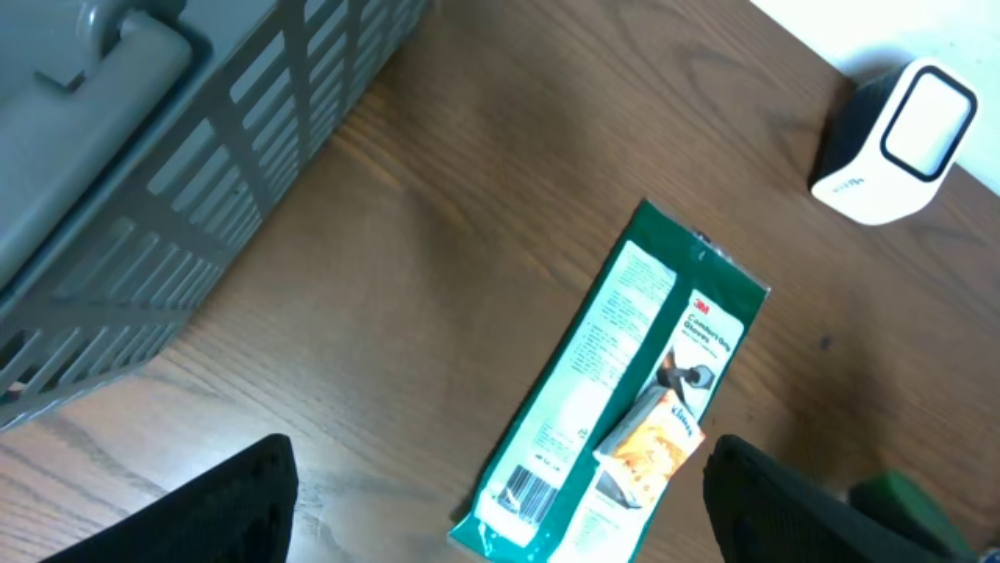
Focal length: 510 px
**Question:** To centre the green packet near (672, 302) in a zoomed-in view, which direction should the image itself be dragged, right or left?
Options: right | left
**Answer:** left

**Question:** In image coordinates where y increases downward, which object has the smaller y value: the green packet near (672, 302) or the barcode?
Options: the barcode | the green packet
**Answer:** the green packet

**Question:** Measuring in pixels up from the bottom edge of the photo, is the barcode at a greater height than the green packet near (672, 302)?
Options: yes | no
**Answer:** no

